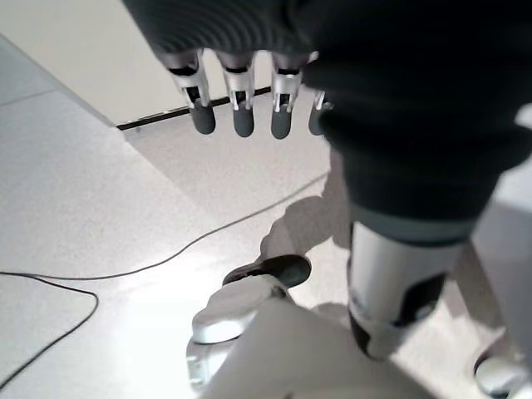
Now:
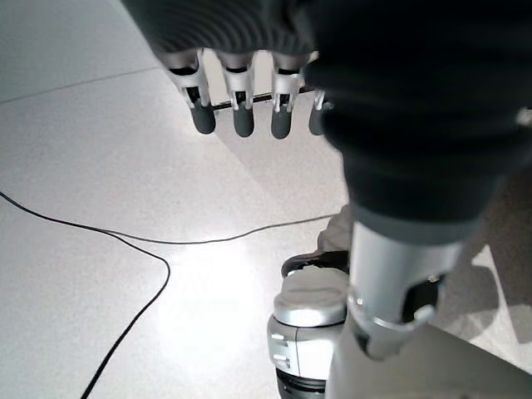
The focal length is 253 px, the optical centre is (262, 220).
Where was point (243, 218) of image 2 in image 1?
[177, 237]
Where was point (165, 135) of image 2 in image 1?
[80, 159]
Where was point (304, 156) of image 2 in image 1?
[234, 166]
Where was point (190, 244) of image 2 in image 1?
[121, 274]
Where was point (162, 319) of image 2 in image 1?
[96, 363]
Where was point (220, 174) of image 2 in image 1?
[147, 194]
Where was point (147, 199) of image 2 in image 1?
[66, 231]
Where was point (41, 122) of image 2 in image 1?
out of view
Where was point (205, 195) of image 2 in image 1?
[133, 218]
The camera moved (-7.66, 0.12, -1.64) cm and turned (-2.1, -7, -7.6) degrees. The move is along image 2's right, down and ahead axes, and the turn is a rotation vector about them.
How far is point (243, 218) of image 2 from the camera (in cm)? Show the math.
Same point in image 1: (177, 237)
Lens distortion: small
Without the rotation = (177, 237) rotated by (2.1, 7, 7.6) degrees = (209, 218)
Parallax in x = 209 - 243 = -34 px
Pixels from centre = 209 - 262 = -53 px
Depth = (focal length × move right - pixels from centre × move ahead) / parallax = (253 × (-7.66) - (-53) × (-1.64)) / (-34) = (-1937.98 - 86.92) / (-34) = -2024.9 / (-34) = 59.6 cm
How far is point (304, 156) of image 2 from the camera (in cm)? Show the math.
Same point in image 1: (234, 166)
Lens distortion: small
Without the rotation = (234, 166) rotated by (2.1, 7, 7.6) degrees = (273, 155)
Parallax in x = 273 - 304 = -31 px
Pixels from centre = 273 - 262 = 11 px
Depth = (focal length × move right - pixels from centre × move ahead) / parallax = (253 × (-7.66) - 11 × (-1.64)) / (-31) = (-1937.98 - (-18.04)) / (-31) = -1919.94 / (-31) = 61.9 cm
